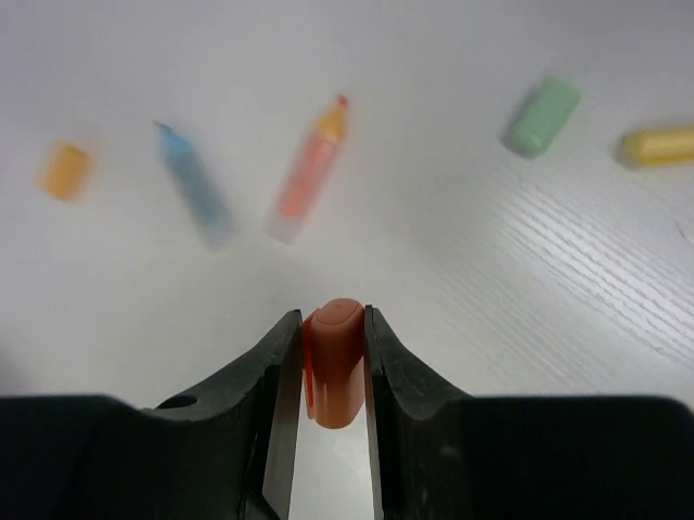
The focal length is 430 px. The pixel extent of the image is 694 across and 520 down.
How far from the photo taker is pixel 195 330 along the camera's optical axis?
30.9 centimetres

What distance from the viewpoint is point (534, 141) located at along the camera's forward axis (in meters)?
0.25

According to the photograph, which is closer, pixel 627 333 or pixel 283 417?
pixel 283 417

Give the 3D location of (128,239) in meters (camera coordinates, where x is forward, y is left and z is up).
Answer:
(0.323, 0.167, 0.018)

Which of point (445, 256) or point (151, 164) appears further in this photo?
point (151, 164)

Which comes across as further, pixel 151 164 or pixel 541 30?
pixel 151 164

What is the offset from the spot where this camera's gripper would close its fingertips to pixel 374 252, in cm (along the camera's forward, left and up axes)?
(13.2, -2.2, 2.6)

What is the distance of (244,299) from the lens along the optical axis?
0.986ft

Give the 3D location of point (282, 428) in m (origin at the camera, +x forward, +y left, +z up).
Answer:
(0.098, 0.015, -0.038)

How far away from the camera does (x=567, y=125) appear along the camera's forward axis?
0.841 feet

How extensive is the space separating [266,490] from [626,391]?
0.24 meters

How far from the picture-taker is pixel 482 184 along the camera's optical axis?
26.7 centimetres

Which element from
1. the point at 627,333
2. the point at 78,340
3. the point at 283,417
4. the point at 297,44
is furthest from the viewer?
the point at 78,340

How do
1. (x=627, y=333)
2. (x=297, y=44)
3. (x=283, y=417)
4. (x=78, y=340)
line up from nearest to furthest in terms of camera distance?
(x=283, y=417) < (x=627, y=333) < (x=297, y=44) < (x=78, y=340)

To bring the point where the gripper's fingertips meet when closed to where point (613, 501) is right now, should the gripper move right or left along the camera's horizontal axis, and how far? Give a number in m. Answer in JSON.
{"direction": "right", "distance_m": 0.023}

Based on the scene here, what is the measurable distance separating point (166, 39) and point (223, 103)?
0.239ft

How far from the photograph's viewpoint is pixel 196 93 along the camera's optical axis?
313 millimetres

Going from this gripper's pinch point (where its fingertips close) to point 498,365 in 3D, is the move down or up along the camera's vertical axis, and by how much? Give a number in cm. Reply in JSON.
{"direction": "down", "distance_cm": 4.4}

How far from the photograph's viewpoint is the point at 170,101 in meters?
0.32

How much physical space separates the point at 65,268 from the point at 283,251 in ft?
0.60

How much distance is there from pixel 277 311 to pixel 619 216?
0.22m

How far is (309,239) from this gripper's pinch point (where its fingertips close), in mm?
148

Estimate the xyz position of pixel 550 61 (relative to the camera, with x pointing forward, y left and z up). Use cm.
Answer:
(26.0, -12.3, 12.4)

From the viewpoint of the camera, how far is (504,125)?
0.27m

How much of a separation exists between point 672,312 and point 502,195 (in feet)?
0.38

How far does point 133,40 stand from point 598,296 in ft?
1.23

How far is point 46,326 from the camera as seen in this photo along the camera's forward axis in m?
0.34
